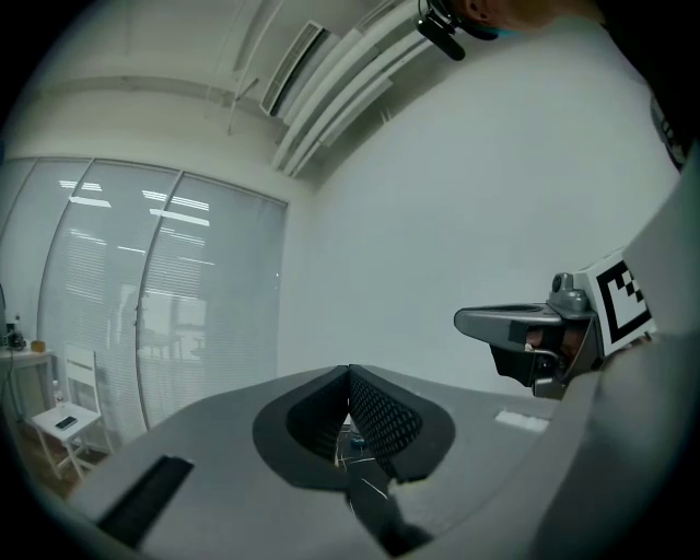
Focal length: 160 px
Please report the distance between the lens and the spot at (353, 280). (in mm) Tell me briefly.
The spot at (353, 280) is at a depth of 1027 mm.
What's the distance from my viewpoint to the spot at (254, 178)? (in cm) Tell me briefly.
Looking through the camera, the spot at (254, 178) is about 134.5 cm away.
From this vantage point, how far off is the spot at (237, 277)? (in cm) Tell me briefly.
The camera is separated from the spot at (237, 277) by 117.3 cm.
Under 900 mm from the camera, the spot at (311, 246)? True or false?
False.
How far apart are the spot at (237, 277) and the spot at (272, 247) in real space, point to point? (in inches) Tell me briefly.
The Euclidean distance from the spot at (237, 277) to the spot at (272, 247) measures 16.3 in.
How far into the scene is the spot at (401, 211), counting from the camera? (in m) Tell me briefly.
Along the camera's viewing axis, the spot at (401, 211) is 0.835 m out.
